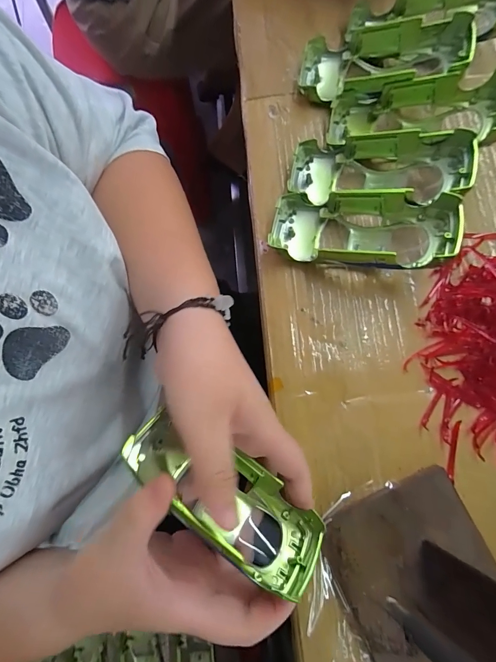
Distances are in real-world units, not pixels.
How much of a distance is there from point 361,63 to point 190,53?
1.651 feet

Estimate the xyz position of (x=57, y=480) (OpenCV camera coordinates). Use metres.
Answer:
(-0.140, 0.111, 0.220)

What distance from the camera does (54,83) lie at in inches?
9.03

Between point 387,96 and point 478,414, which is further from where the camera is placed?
point 387,96

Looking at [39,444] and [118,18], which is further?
[118,18]

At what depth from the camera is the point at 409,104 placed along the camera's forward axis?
1.003ft

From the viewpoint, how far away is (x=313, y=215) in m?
0.29

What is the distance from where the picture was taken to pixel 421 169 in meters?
0.29

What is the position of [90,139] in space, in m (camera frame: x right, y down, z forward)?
(-0.120, -0.140, 0.252)

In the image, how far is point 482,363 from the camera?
251 millimetres

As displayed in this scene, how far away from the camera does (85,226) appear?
0.22 m

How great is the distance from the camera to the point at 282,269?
27.7 centimetres

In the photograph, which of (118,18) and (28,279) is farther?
(118,18)

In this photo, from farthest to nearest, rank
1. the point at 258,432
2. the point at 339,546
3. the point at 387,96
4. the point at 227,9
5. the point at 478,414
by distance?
1. the point at 227,9
2. the point at 387,96
3. the point at 478,414
4. the point at 339,546
5. the point at 258,432

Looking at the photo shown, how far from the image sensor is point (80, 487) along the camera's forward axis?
0.24m

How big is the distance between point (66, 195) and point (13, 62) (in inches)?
2.95

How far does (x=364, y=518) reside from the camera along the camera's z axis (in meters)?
0.21

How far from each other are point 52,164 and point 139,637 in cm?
60.5

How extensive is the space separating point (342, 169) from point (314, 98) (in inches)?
2.96

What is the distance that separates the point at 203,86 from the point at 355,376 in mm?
1203

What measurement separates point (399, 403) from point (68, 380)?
0.25 meters

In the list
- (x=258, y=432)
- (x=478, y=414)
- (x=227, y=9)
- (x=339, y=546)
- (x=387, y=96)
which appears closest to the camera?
(x=258, y=432)

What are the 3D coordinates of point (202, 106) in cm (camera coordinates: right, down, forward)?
(-16.2, -74.2, 116.7)
